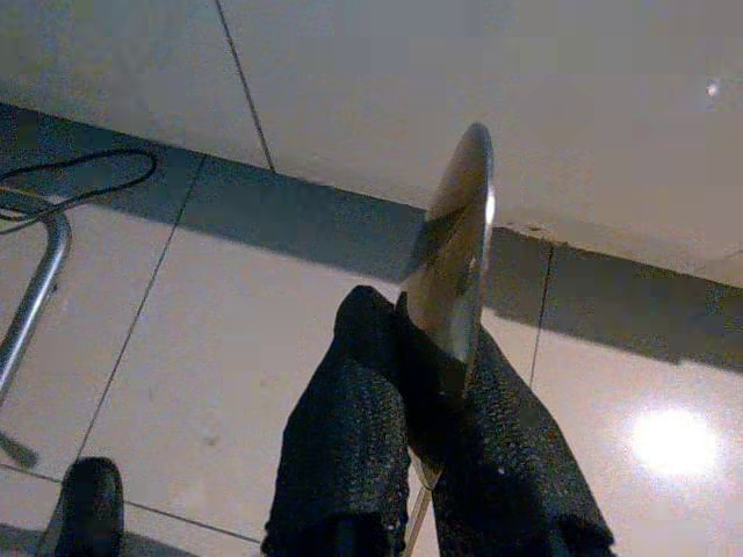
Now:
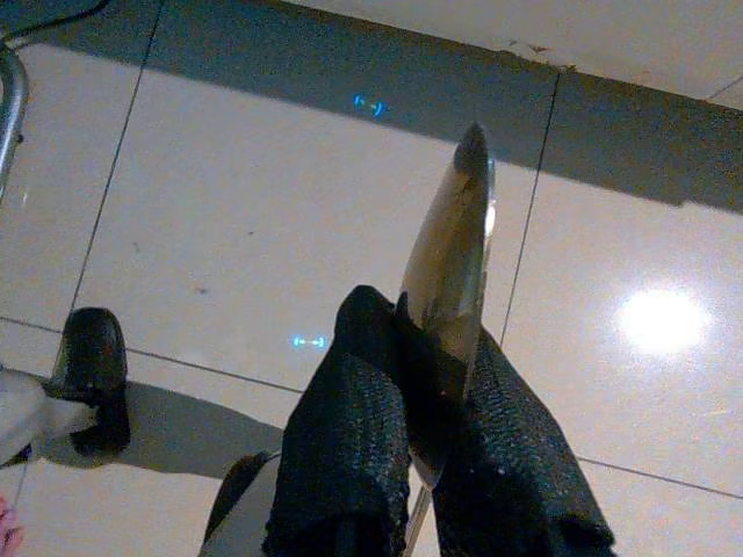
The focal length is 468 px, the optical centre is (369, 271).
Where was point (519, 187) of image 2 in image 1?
[522, 345]
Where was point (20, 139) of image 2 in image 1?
[54, 289]
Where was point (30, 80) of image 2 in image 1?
[73, 237]
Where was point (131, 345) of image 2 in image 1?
[132, 498]
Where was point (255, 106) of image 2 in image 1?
[275, 263]
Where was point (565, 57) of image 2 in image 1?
[559, 235]
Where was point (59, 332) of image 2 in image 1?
[59, 481]
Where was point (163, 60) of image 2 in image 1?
[194, 220]
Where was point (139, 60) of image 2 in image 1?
[173, 220]
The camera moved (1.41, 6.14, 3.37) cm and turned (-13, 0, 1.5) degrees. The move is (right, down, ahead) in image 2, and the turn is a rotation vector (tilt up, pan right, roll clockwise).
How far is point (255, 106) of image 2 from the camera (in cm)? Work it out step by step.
In image 1: (275, 263)
Lens distortion: small
Corrected for the turn = (275, 263) rotated by (13, 0, -1.5) degrees = (271, 157)
Parallax in y = 157 − 106 = 51 px
Pixels from centre = 157 − 271 = -114 px
Depth = (focal length × move down − pixels from centre × move ahead) / parallax = (468 × 6.14 − (-114) × 3.37) / 51 = (2873.52 − (-384.18)) / 51 = 3257.7 / 51 = 63.9 cm
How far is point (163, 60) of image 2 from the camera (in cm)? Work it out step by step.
In image 1: (194, 220)
Lens distortion: small
Corrected for the turn = (194, 220) rotated by (13, 0, -1.5) degrees = (182, 113)
Parallax in y = 113 − 60 = 53 px
Pixels from centre = 113 − 271 = -158 px
Depth = (focal length × move down − pixels from centre × move ahead) / parallax = (468 × 6.14 − (-158) × 3.37) / 53 = (2873.52 − (-532.46)) / 53 = 3405.98 / 53 = 64.3 cm
